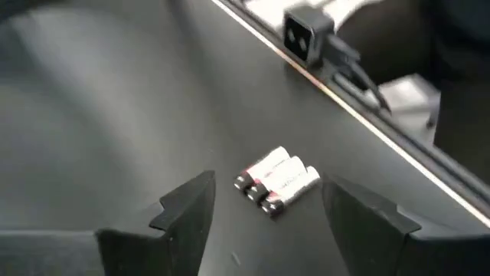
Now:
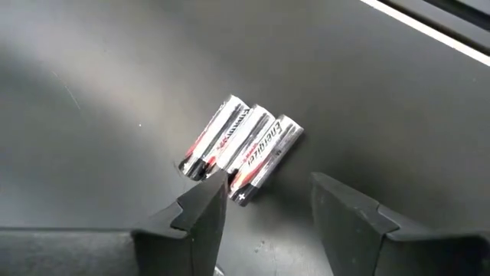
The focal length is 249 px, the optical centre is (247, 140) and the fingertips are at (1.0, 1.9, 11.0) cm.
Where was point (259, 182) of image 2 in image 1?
[287, 202]
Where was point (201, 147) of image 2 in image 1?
[252, 170]
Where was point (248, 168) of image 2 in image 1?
[280, 191]
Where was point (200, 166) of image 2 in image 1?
[248, 181]
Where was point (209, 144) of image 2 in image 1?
[258, 170]
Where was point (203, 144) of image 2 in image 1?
[254, 169]
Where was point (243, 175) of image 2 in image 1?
[276, 194]
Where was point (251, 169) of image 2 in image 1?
[282, 192]
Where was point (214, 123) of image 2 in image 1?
[265, 159]
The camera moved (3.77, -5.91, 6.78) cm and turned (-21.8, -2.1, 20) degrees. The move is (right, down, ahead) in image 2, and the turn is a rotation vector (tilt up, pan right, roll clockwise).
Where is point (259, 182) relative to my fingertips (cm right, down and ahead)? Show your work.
Match in image 1: (287, 202)
Lens distortion: small
Without the rotation = (287, 202) rotated by (21.8, 2.1, -20) degrees = (298, 89)
Parallax in y = 89 − 182 = -93 px
Pixels from centre = 89 − 140 = -51 px
Depth = (focal length × move down − pixels from centre × move ahead) / parallax = (249 × (-5.91) − (-51) × 6.78) / (-93) = (-1471.59 − (-345.78)) / (-93) = -1125.81 / (-93) = 12.1 cm
Right of the camera = (x − centre x) × depth / focal length = (259 − 247) × 12.1 / 249 = 0.6 cm
Down from the camera = (y − centre y) × depth / focal length = (182 − 140) × 12.1 / 249 = 2.0 cm
From the fingertips = (right, down, depth) − fingertips = (0.6, 2.0, 12.1) − (1.0, 1.9, 11.0) = (-0.4, 0.1, 1.1) cm
If I closed now, would that point be between the fingertips? maybe
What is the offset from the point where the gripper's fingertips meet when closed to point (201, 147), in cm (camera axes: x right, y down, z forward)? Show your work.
Match in image 1: (252, 170)
Lens distortion: small
Without the rotation = (252, 170) rotated by (21.8, 2.1, -20) degrees = (255, 70)
Parallax in y = 70 − 147 = -77 px
Pixels from centre = 70 − 140 = -70 px
Depth = (focal length × move down − pixels from centre × move ahead) / parallax = (249 × (-5.91) − (-70) × 6.78) / (-77) = (-1471.59 − (-474.6)) / (-77) = -996.99 / (-77) = 12.9 cm
Right of the camera = (x − centre x) × depth / focal length = (201 − 247) × 12.9 / 249 = -2.4 cm
Down from the camera = (y − centre y) × depth / focal length = (147 − 140) × 12.9 / 249 = 0.4 cm
From the fingertips = (right, down, depth) − fingertips = (-2.4, 0.4, 12.9) − (1.0, 1.9, 11.0) = (-3.4, -1.5, 1.9) cm
If I closed now, would that point be between the fingertips? no
